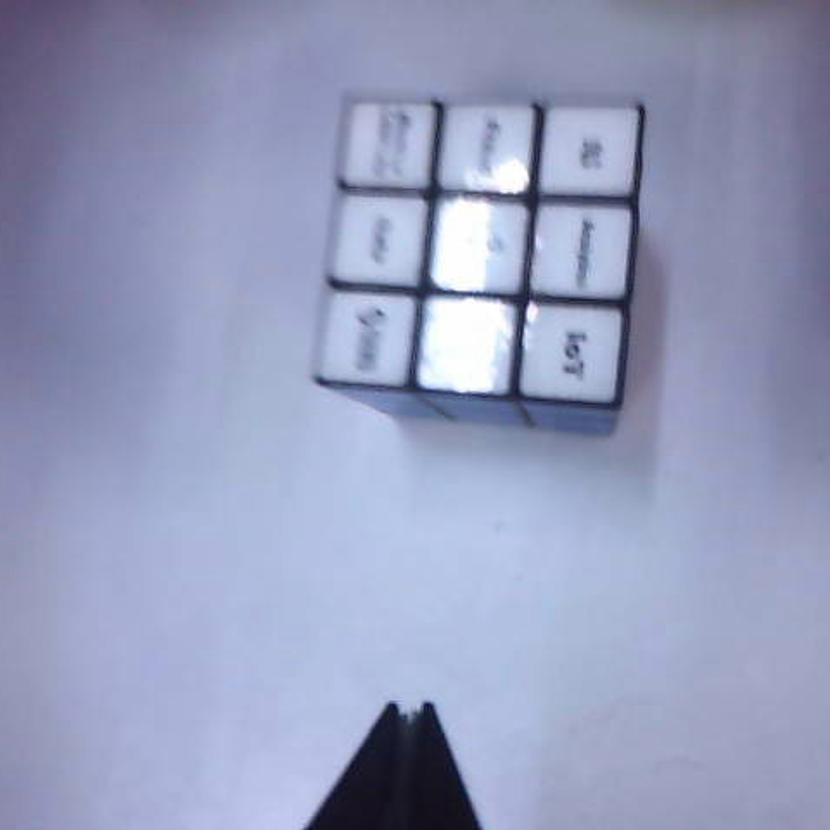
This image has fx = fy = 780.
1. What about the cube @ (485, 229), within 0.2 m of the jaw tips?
yes
